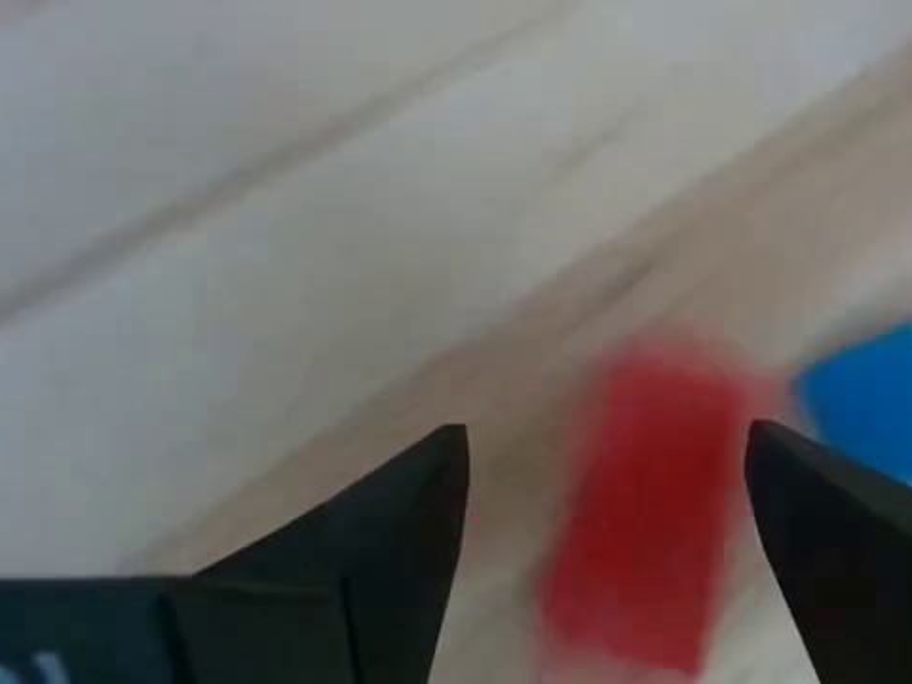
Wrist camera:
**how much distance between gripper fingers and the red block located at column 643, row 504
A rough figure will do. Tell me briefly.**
Approximately 2 cm.

